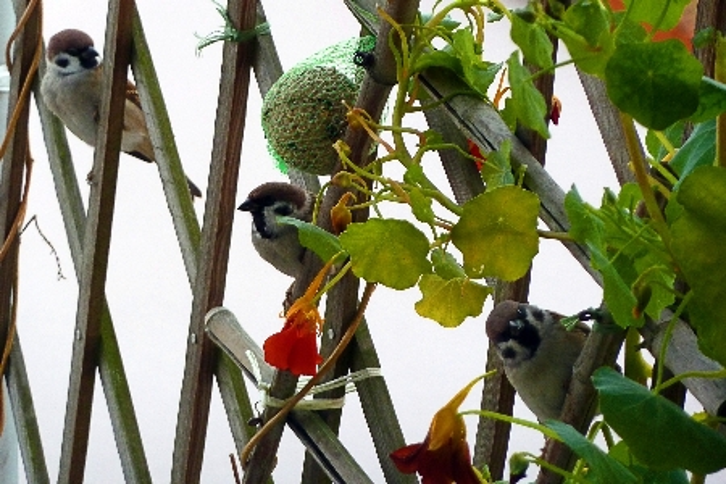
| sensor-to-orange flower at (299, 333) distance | 891 mm |
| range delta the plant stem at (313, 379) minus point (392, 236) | 327 mm |
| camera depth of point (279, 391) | 1223 mm |
